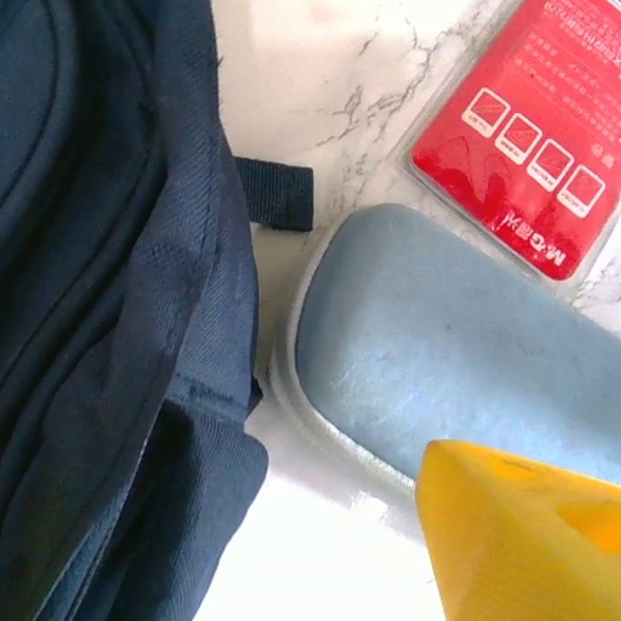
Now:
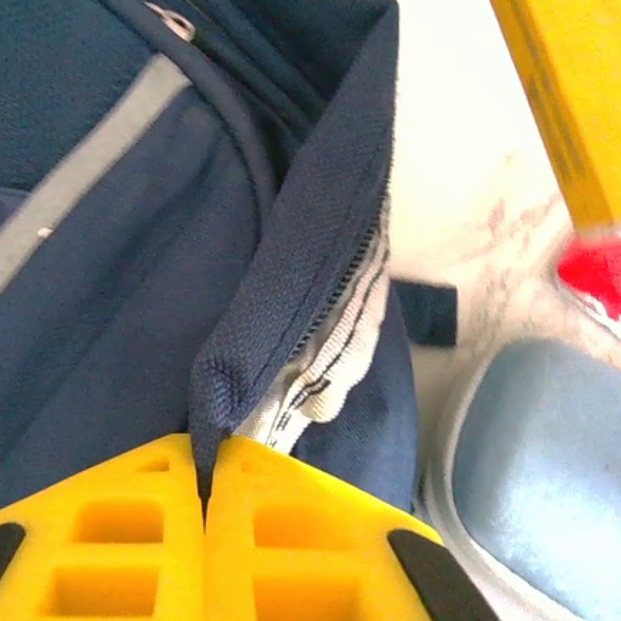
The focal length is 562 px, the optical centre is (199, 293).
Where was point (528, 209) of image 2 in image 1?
[386, 96]
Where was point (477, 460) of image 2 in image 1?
[318, 323]
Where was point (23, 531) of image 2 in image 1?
on the gripper
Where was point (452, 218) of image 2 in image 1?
[309, 102]
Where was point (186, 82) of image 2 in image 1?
out of view
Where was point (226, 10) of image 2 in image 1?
out of view
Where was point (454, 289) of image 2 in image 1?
[309, 170]
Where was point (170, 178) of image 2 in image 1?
out of view
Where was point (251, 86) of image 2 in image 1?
out of view
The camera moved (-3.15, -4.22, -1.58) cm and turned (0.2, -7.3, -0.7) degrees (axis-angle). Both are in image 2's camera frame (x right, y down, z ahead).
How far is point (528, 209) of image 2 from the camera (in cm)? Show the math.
Same point in image 1: (386, 96)
Lens distortion: small
With the camera's turn undone = (386, 96) rotated by (-0.2, 7.3, 0.7) degrees = (472, 91)
Disparity in y = 91 - 209 = -118 px
Pixels from centre = 91 - 293 = -202 px
Depth = (focal length · move down - pixels from centre · move ahead) / disparity = (562 · (-4.22) - (-202) · (-1.58)) / (-118) = (-2371.64 - 319.16) / (-118) = -2690.8 / (-118) = 22.8 cm
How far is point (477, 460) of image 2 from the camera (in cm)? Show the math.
Same point in image 1: (318, 323)
Lens distortion: small
With the camera's turn undone = (318, 323) rotated by (-0.2, 7.3, 0.7) degrees = (395, 328)
Disparity in y = 328 - 460 = -132 px
Pixels from centre = 328 - 293 = 35 px
Depth = (focal length · move down - pixels from centre · move ahead) / disparity = (562 · (-4.22) - 35 · (-1.58)) / (-132) = (-2371.64 - (-55.3)) / (-132) = -2316.34 / (-132) = 17.5 cm
